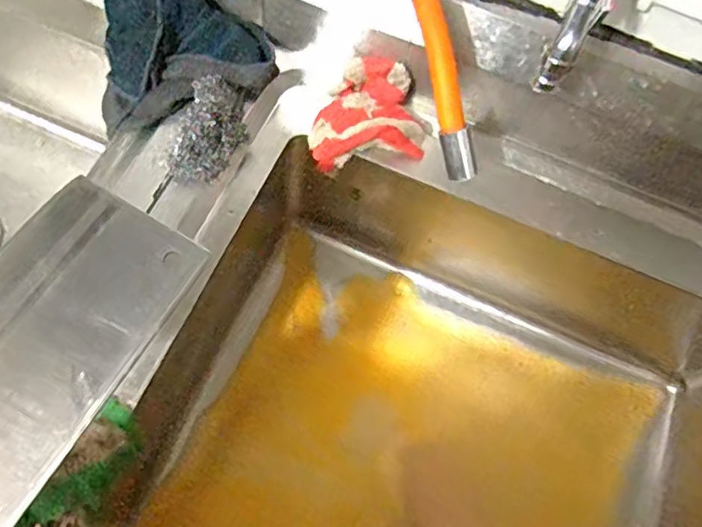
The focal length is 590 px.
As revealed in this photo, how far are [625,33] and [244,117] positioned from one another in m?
0.345

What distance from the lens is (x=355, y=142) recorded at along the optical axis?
0.549 m

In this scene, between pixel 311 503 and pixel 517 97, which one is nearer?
pixel 517 97

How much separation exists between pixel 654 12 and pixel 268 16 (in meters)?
0.343

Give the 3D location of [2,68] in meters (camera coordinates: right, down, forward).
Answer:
(-0.536, -0.299, 0.878)

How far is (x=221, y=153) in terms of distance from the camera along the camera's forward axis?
1.741 feet

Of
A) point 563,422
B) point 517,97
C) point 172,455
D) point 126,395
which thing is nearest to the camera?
point 126,395

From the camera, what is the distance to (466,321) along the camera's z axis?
740 mm

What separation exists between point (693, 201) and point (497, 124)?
198 mm

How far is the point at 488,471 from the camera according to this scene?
0.671 metres

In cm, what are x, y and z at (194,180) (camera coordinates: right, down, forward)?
(-14.3, -7.5, 52.8)

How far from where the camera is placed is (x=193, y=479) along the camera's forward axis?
0.629m

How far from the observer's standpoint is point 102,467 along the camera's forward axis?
44.3 cm

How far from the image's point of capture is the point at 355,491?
668 mm

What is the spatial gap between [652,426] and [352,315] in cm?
36.4

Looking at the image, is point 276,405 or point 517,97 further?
point 276,405

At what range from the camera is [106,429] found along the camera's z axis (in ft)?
1.465

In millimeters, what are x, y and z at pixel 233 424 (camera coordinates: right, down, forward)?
(-133, 183, 662)

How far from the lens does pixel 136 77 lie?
0.559m

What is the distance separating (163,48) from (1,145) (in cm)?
38.4

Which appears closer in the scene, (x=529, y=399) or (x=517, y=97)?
(x=517, y=97)

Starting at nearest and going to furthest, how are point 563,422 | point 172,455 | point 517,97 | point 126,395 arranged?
point 126,395, point 517,97, point 172,455, point 563,422

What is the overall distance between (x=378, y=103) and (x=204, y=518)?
467 mm
